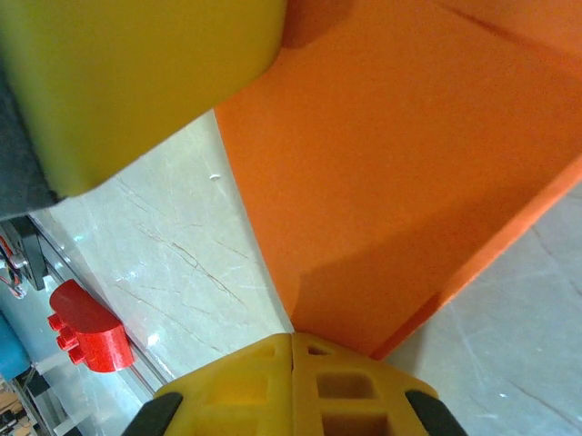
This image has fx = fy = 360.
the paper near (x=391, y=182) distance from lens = 5.6 centimetres
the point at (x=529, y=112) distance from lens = 4.2 centimetres
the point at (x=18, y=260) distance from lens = 25.3 centimetres
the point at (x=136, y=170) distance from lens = 11.4 centimetres
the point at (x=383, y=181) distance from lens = 5.7 centimetres
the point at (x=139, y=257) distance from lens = 14.1 centimetres
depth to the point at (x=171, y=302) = 13.7 centimetres
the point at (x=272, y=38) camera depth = 5.2 centimetres
